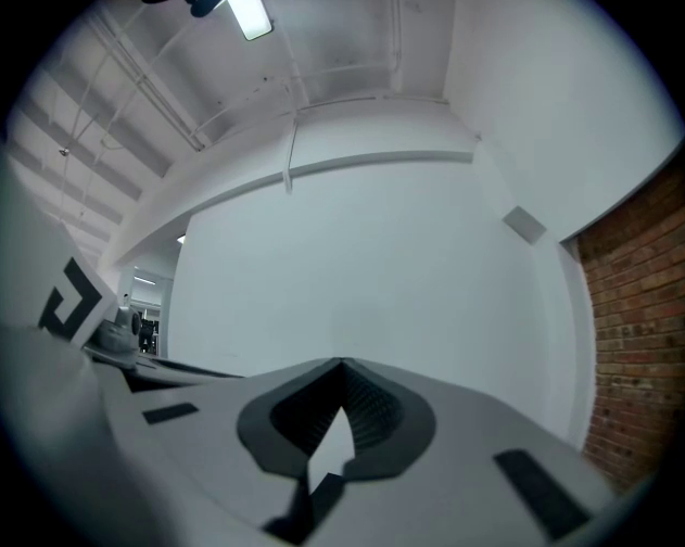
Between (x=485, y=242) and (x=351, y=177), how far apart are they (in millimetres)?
810

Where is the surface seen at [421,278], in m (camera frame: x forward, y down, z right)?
(0.659, 0.021, 0.338)

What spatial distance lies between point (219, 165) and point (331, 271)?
5.096 feet

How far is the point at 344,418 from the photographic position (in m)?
0.545

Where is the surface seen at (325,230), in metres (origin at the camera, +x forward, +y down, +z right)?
(0.800, -0.214, -0.087)

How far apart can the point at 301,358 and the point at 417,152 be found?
1.286m

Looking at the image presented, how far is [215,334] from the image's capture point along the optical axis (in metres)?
0.740

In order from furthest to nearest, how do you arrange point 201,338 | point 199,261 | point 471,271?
1. point 199,261
2. point 201,338
3. point 471,271

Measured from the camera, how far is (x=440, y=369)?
1.771 feet

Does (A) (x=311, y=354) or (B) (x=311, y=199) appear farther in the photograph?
(B) (x=311, y=199)

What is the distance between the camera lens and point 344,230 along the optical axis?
2.569 ft

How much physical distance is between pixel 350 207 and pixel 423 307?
23.53 inches

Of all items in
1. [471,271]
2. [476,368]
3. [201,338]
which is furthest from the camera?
[201,338]

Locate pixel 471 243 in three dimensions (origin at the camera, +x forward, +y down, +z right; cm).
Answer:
(66.3, -14.5, 62.1)

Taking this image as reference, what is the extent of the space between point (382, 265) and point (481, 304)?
0.477 m

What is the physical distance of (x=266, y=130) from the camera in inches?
46.71

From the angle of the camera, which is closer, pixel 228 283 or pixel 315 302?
pixel 315 302

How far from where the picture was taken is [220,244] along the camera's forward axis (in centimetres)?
90.4

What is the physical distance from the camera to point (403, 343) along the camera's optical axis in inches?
23.54

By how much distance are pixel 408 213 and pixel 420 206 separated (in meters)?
0.081

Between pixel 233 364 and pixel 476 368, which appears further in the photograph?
pixel 233 364

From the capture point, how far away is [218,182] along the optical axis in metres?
1.067

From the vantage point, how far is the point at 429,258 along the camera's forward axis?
67.8cm
